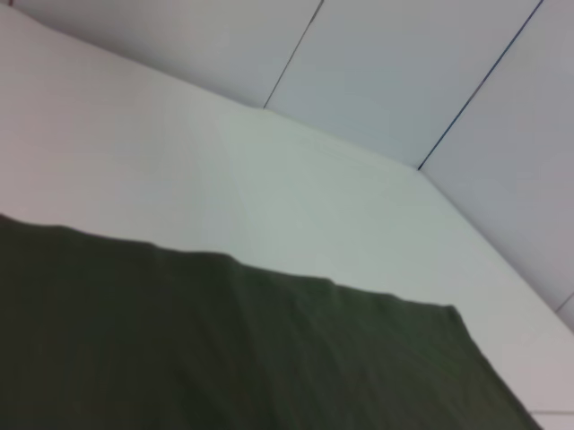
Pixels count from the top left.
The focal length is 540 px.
Pick the nearer of the point at (244, 247) and the shirt near (223, 348).
A. the point at (244, 247)
B. the shirt near (223, 348)
B
What's the z-distance of the point at (471, 318) from the camera?
A. 1104 millimeters
B. 1817 millimeters
C. 407 millimeters
D. 671 millimeters
D
Please verify whether the lens is less than 1900 millimeters from the point at (184, 81).
A. No
B. Yes
B
Distance from the point at (184, 81) to the shirt near (223, 348)?
A. 533 millimeters
B. 244 millimeters
C. 112 millimeters
A
